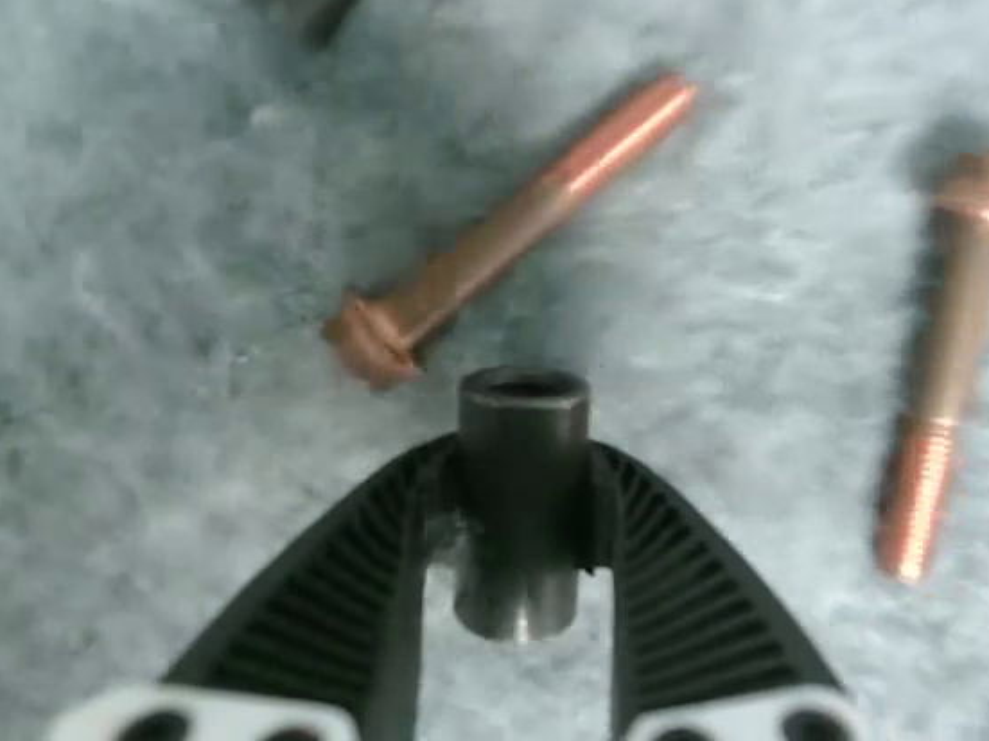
length (the short black sleeve):
3.9 centimetres
grip width for the short black sleeve:
1.9 centimetres
